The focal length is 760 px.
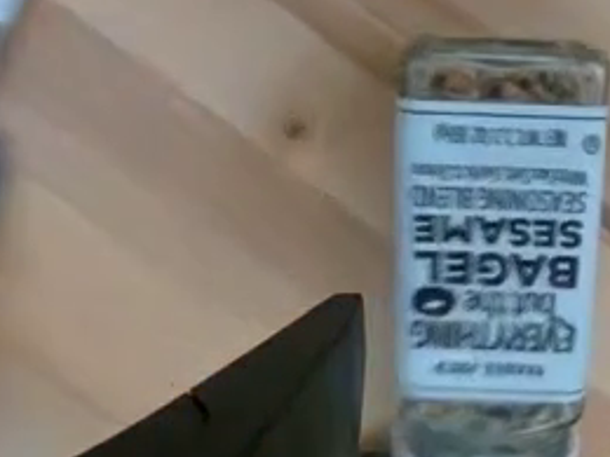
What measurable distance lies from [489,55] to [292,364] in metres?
0.084

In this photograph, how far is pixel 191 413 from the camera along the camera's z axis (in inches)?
2.93

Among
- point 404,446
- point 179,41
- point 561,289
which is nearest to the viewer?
point 561,289

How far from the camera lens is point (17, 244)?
0.222 m

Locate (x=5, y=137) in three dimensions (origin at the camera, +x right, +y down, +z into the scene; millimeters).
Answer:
(-74, -23, 213)

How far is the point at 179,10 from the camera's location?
0.634ft

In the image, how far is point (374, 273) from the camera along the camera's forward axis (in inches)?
8.02

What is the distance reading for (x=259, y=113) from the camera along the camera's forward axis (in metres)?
0.197

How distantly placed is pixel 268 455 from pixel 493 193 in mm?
92

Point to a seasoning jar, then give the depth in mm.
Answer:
(498, 291), 154 mm

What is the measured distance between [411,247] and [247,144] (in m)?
0.062

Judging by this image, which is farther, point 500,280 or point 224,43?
point 224,43

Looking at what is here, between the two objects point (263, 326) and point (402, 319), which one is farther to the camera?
point (263, 326)

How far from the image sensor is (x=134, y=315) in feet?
0.727

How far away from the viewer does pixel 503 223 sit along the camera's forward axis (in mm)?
149

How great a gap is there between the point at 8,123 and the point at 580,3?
0.146m

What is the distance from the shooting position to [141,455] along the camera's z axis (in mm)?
67

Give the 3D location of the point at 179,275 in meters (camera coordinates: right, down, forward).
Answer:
(-0.032, 0.012, 0.215)
